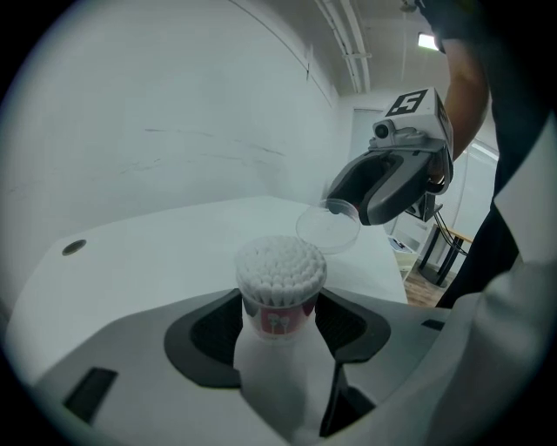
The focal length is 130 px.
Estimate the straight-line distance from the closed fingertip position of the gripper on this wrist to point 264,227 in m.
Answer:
0.234

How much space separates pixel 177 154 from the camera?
46.8 centimetres

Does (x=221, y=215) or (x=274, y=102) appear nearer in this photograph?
(x=221, y=215)

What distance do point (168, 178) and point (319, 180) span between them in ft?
5.970

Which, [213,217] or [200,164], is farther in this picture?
[200,164]

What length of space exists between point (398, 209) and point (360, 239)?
0.277m

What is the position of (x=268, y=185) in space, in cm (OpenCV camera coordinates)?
(-8.1, -30.7, 102.0)

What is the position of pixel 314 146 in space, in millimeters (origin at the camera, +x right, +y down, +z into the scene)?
(445, -952, 1464)

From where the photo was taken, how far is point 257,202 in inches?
22.34

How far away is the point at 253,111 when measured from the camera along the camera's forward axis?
69.2cm

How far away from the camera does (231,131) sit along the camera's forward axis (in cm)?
63.9

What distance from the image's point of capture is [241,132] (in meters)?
0.688

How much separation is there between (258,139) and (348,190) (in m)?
0.880

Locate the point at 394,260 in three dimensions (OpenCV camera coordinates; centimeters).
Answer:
(25.9, 8.3, 23.2)

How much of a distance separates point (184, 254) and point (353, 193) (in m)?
0.268

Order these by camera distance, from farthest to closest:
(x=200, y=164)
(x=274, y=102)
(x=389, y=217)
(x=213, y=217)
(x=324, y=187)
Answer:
(x=324, y=187), (x=274, y=102), (x=200, y=164), (x=213, y=217), (x=389, y=217)

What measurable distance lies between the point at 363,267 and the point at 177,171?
0.749 metres

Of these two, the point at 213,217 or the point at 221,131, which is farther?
the point at 221,131

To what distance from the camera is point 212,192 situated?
2.208ft

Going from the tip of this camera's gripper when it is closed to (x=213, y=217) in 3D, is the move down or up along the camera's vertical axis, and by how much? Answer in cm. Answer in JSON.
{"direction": "up", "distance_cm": 7.1}

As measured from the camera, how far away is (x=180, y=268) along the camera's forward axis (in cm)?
16.2

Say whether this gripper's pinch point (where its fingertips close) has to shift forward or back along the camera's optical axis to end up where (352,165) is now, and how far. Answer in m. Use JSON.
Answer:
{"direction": "forward", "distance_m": 0.036}

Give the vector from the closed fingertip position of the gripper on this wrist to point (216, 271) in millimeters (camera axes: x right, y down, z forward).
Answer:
(-98, 16, 64)

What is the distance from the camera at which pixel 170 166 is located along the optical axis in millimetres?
460

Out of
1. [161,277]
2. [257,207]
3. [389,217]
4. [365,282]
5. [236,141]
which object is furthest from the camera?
[236,141]

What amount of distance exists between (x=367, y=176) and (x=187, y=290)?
267mm

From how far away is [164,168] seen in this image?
44.3 centimetres
